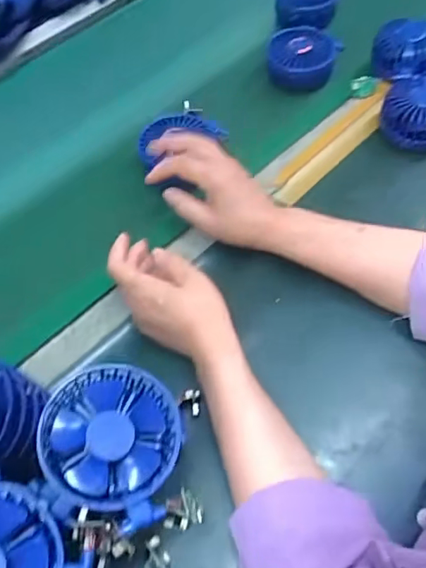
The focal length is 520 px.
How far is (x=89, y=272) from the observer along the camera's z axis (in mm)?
589

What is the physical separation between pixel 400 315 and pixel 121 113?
0.44 metres

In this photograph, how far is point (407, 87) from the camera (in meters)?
0.61

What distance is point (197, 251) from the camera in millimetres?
552

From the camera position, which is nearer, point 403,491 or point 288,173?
point 403,491

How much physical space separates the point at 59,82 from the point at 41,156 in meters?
0.14

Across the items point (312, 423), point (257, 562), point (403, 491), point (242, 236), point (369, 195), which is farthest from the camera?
point (369, 195)

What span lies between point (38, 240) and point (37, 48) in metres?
0.33

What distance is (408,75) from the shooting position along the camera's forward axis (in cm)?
62.6

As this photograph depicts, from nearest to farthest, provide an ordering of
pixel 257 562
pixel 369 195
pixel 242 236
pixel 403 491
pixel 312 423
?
1. pixel 257 562
2. pixel 403 491
3. pixel 312 423
4. pixel 242 236
5. pixel 369 195

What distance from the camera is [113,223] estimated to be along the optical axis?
599mm

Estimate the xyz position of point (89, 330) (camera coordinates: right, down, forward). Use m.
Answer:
(-0.119, 0.046, 0.512)

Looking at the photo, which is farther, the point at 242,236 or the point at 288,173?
the point at 288,173

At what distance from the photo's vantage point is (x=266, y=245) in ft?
1.68

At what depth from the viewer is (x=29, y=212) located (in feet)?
2.00

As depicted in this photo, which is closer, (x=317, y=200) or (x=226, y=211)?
(x=226, y=211)

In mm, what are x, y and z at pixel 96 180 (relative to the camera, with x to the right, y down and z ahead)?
(-137, -121, 635)

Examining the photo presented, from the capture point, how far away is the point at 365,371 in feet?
1.56

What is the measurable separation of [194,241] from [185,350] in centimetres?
13.5

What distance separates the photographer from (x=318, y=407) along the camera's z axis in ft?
1.52

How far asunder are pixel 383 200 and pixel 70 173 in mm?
366

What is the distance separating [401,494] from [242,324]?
0.20 metres

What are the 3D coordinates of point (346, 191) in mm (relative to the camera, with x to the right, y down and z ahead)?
(151, -103, 589)
